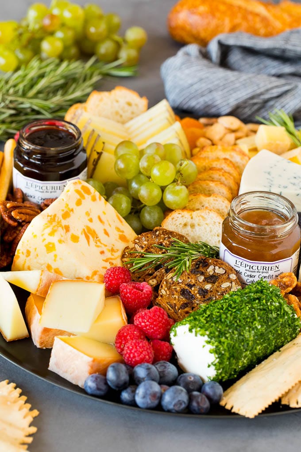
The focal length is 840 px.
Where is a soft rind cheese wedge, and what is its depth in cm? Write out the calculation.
Pixel: (75, 236)
Endpoints: (13, 260), (123, 219)
Apparent size = sqrt((123 - 13)**2 + (260 - 219)**2) = 117 px
Real size ~ 9.0 cm
Depth = focal length * real size / apparent size = 840 * 9.0 / 117 = 64.6 cm
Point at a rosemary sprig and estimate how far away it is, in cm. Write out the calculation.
Pixel: (175, 256)
Endpoints: (126, 263), (218, 249)
Apparent size = sqrt((218 - 126)**2 + (263 - 249)**2) = 93 px
Real size ~ 7.0 cm
Depth = focal length * real size / apparent size = 840 * 7.0 / 93 = 63.2 cm
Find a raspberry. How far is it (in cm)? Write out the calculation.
Pixel: (153, 322)
Endpoints: (135, 315), (167, 329)
Apparent size = sqrt((167 - 135)**2 + (329 - 315)**2) = 35 px
Real size ~ 2.5 cm
Depth = focal length * real size / apparent size = 840 * 2.5 / 35 = 60.0 cm
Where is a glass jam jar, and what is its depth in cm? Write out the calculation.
Pixel: (48, 158)
Endpoints: (25, 198), (68, 122)
Apparent size = sqrt((68 - 25)**2 + (198 - 122)**2) = 87 px
Real size ~ 7.2 cm
Depth = focal length * real size / apparent size = 840 * 7.2 / 87 = 69.5 cm
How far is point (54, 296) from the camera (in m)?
0.588
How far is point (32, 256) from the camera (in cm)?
63.4
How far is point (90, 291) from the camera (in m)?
0.591
